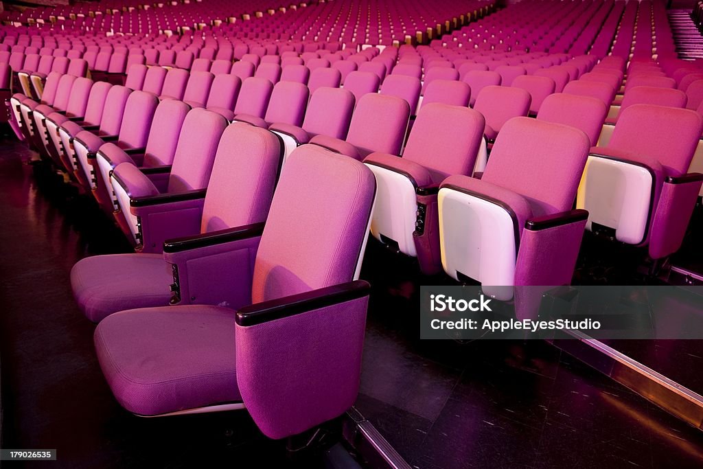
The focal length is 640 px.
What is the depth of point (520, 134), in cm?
260.1
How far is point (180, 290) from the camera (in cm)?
216.2
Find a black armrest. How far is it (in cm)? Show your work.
Position in the image: (301, 302)
Edge pixels: (236, 319), (370, 286)
Span in the image = √((370 − 236)² + (319 − 286)²) = 138 px
True span ≈ 36.1 cm
Distance from the camera = focal length × true span / span in the image = 640 × 36.1 / 138 = 167.4 cm
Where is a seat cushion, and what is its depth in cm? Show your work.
Position in the image: (169, 358)
Edge pixels: (98, 356), (235, 359)
Span in the image = √((235 − 98)² + (359 − 356)²) = 137 px
True span ≈ 38.7 cm
Distance from the camera = focal length × true span / span in the image = 640 × 38.7 / 137 = 180.8 cm
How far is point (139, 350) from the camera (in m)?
1.845
